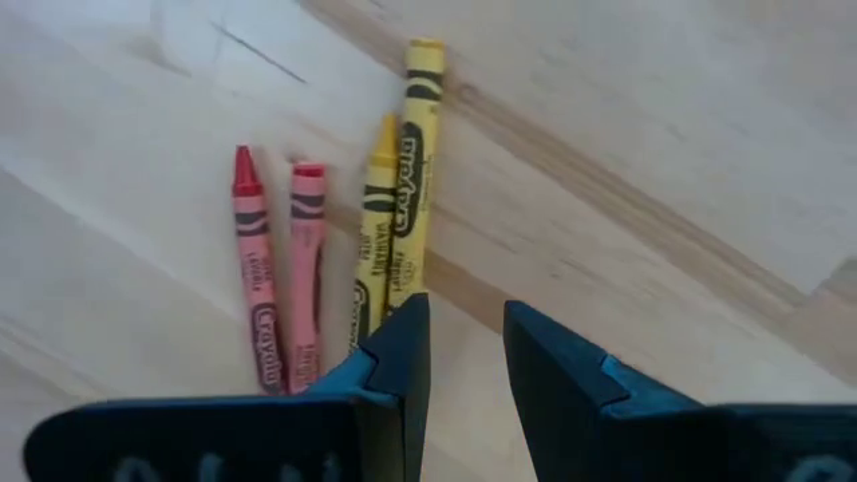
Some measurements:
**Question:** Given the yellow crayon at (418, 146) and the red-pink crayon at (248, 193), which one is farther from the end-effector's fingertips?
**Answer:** the red-pink crayon

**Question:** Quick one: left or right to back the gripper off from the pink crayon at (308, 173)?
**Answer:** right

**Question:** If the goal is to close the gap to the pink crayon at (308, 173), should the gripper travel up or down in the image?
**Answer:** up

